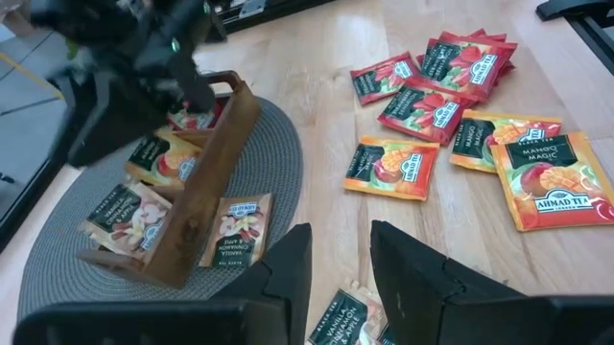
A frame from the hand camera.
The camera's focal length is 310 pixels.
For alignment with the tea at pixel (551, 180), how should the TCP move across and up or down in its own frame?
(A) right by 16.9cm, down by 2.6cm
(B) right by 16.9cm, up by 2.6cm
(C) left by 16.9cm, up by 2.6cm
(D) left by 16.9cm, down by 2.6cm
A
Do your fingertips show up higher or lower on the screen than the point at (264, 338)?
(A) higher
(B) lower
A
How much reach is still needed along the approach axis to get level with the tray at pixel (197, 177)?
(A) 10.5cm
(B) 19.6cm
B
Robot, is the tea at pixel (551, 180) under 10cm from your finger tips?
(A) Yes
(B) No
B
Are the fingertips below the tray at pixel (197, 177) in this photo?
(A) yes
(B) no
A
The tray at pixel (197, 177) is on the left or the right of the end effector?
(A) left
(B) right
A
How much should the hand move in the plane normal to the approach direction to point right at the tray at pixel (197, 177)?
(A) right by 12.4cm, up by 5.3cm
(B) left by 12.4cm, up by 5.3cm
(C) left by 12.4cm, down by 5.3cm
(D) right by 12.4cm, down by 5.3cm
C
